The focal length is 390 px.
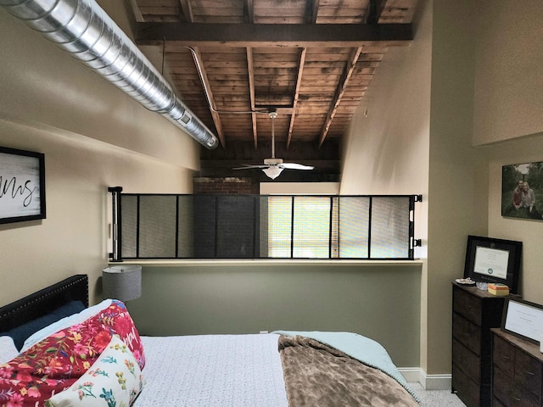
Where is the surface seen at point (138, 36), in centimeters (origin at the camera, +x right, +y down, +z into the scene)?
(-142, -178, 413)

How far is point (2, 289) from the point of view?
223 centimetres

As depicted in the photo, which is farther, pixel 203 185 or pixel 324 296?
pixel 203 185

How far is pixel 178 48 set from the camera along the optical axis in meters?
4.70

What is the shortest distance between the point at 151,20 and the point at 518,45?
3636mm

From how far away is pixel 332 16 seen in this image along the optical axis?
4.31 metres

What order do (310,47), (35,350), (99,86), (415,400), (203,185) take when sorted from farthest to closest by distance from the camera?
(203,185)
(310,47)
(99,86)
(415,400)
(35,350)

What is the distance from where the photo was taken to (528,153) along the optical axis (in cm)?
301

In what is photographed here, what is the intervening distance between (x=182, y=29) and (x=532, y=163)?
351 cm

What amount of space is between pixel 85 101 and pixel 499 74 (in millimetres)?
3313

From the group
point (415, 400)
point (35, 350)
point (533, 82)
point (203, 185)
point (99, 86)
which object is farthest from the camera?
point (203, 185)

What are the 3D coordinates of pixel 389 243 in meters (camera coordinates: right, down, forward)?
(1.17, 0.40, 3.84)

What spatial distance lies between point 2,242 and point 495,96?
3.71m

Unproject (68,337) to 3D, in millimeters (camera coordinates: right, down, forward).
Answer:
(-987, 649, 1880)

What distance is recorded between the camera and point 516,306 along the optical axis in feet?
9.21

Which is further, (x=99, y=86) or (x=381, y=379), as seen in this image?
(x=99, y=86)

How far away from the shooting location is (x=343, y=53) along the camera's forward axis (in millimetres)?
4922

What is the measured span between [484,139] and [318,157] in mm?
5028

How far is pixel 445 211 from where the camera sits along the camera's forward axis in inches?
139

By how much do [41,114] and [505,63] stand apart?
134 inches

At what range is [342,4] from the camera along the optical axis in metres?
4.16

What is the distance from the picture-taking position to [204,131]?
5.74 m
